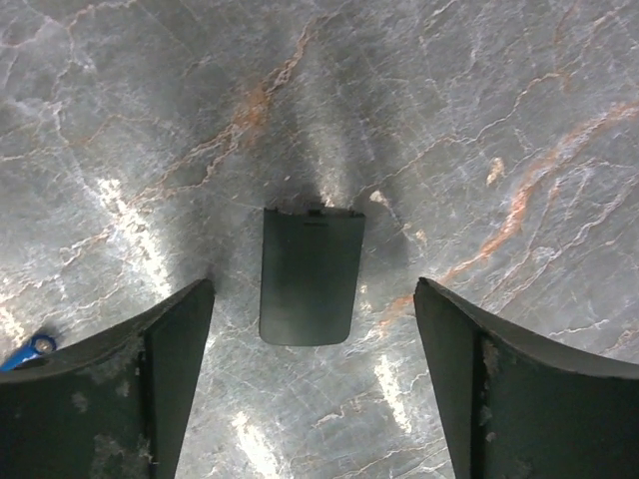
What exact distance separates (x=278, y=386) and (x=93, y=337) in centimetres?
9.9

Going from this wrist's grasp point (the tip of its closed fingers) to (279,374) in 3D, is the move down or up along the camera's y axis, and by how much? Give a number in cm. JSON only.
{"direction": "down", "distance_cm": 4.1}

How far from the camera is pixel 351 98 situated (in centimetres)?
13.6

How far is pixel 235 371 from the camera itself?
0.168 m

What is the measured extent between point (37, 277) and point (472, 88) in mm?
174

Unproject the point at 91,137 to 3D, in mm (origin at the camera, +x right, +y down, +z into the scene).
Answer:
(-75, -34, 128)

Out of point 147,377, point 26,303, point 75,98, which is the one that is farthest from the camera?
point 26,303

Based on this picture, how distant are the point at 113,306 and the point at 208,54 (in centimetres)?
10.0

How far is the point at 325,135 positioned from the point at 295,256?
0.046 metres

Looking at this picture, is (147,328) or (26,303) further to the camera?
(26,303)

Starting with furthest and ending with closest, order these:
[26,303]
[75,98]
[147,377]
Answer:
[26,303], [75,98], [147,377]

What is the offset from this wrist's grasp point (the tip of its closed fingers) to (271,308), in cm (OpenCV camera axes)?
(-1.6, 0.9, 0.7)

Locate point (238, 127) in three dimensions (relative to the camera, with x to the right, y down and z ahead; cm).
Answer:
(-2.7, -3.9, 13.4)

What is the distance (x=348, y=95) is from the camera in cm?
13.6

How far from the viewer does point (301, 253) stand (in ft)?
0.484

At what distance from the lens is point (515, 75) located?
14.2 centimetres

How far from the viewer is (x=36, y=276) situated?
5.58 inches

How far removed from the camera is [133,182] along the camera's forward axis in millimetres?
135

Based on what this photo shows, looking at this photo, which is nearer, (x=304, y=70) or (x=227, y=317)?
(x=304, y=70)

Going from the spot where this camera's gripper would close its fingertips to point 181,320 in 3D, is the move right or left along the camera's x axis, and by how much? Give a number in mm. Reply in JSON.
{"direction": "left", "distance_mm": 39}

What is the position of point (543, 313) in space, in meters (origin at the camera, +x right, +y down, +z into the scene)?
(0.106, 0.035, 0.182)

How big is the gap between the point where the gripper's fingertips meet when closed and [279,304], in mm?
16

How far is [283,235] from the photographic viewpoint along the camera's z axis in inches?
5.71

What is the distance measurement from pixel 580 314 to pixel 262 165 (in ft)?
0.543

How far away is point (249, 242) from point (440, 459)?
0.521 feet

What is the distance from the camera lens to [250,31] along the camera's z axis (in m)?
0.124

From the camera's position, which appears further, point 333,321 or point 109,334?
point 333,321
